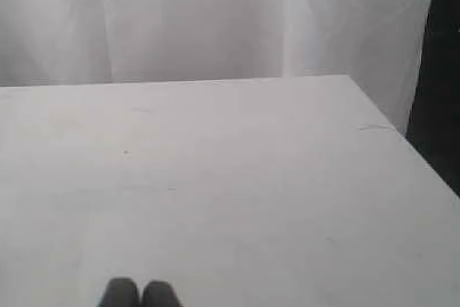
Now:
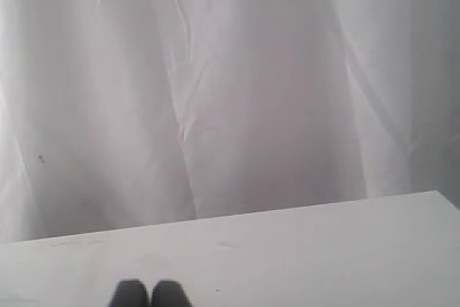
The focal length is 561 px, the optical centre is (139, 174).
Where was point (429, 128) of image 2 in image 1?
[352, 10]
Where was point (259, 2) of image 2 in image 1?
out of view
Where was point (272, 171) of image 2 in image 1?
[194, 41]
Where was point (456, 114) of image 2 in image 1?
out of view
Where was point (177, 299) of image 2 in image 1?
on the gripper
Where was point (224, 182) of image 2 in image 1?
[144, 47]
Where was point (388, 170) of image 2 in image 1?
[306, 50]
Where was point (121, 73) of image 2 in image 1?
out of view
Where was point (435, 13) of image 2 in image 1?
out of view
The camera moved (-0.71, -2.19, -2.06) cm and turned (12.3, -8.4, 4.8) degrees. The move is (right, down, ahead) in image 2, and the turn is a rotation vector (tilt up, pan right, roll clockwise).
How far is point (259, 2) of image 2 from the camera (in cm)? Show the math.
Same point in image 1: out of view, so can't triangulate
Depth ≈ 72.4 cm
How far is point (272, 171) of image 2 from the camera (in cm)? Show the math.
Same point in image 1: (194, 41)
Lens distortion: small
With the camera's turn undone = (194, 41) rotated by (-12.3, 8.4, -4.8) degrees = (270, 155)
Shift in y = 155 - 171 = -16 px
Pixels from centre = 155 - 174 = -19 px
Depth = (focal length × move down - pixels from centre × move ahead) / shift = (561 × (-2.19) - (-19) × (-2.06)) / (-16) = (-1228.59 - 39.14) / (-16) = -1267.73 / (-16) = 79.2 cm
